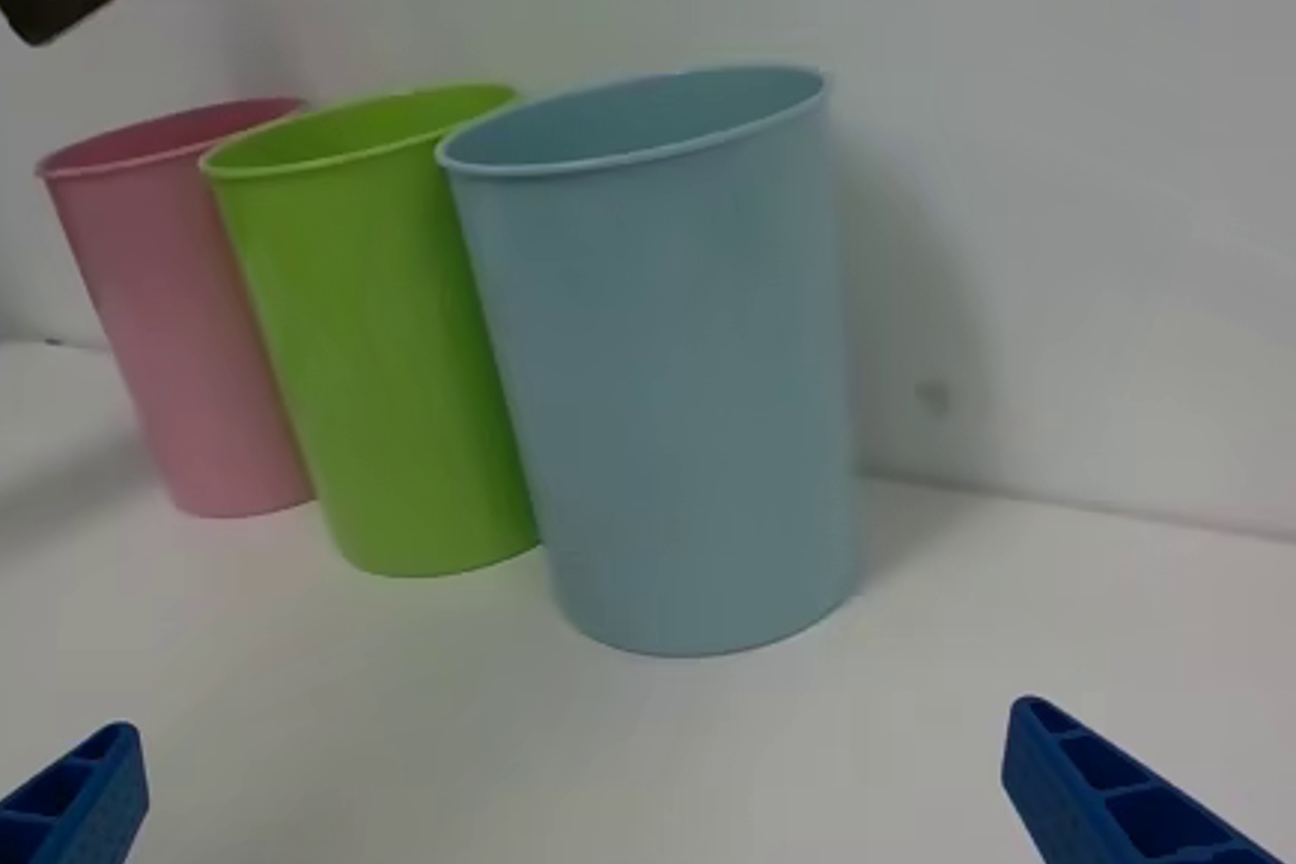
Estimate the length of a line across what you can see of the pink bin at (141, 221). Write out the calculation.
Real span ≈ 25.7 cm
Opposite edges: (167, 114), (179, 507)
Span in pixels = √((179 - 167)² + (507 - 114)²) = 393 px
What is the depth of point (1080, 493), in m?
0.557
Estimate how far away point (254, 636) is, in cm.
59.3
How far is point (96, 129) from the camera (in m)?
0.899
